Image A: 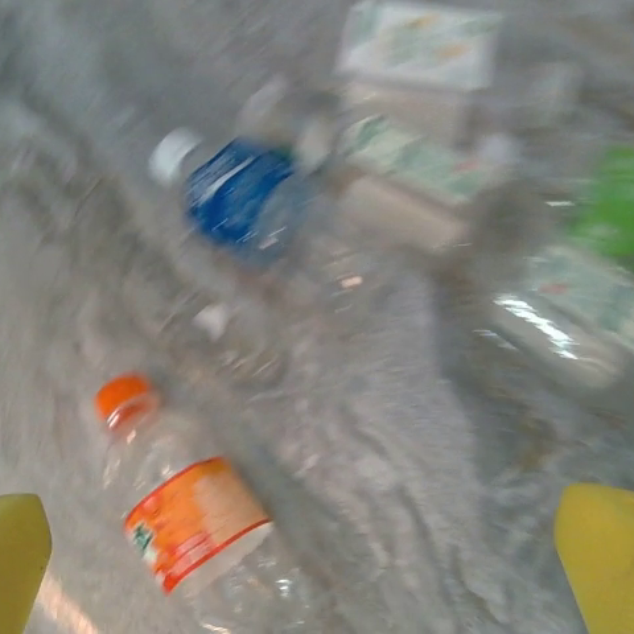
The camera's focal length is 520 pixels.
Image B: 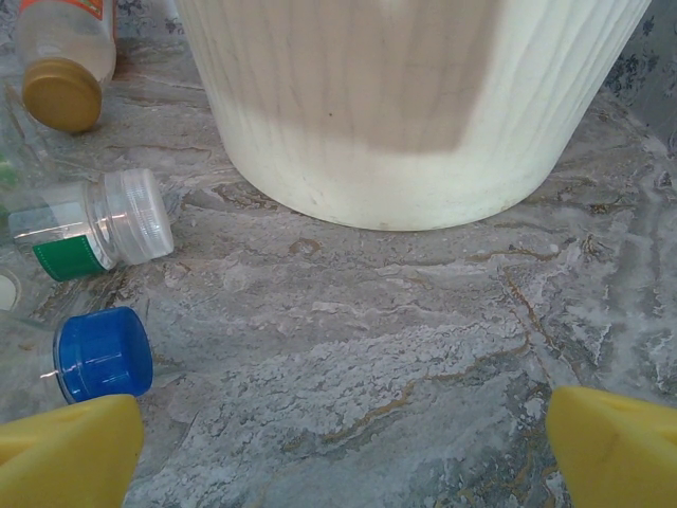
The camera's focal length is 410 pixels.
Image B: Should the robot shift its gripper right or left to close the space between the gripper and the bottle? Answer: left
